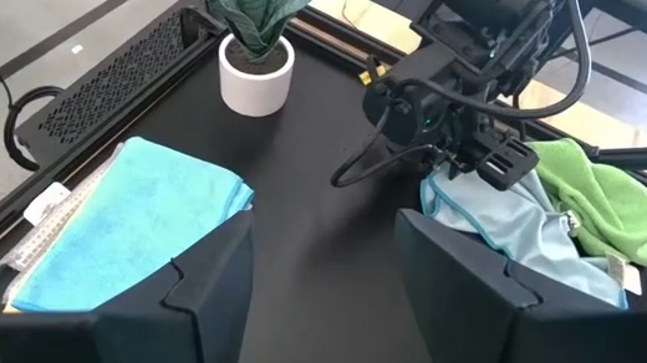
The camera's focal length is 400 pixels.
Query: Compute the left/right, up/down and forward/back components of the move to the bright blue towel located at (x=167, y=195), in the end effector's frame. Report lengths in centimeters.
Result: 14.3 to the left, 12.7 down and 29.4 forward
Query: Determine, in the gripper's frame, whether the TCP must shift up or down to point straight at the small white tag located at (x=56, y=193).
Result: down
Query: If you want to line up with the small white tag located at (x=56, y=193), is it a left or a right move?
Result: left
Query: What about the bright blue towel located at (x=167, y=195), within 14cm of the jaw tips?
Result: No
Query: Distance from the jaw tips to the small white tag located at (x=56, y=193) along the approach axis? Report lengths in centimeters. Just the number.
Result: 30.9
